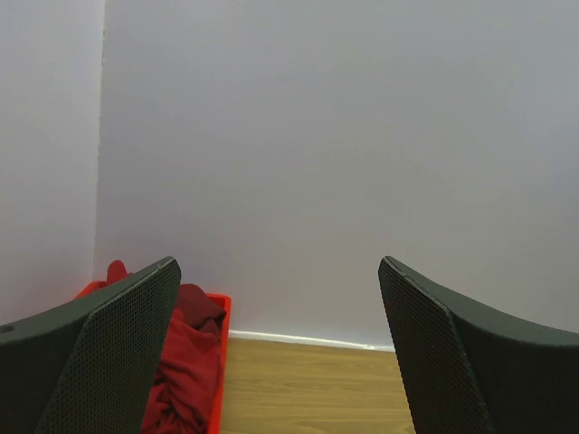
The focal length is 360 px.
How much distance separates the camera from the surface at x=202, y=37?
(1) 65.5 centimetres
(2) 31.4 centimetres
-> 1
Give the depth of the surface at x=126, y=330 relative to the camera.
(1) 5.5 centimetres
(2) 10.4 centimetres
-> 2
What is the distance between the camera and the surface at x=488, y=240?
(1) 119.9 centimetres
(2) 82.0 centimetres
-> 2
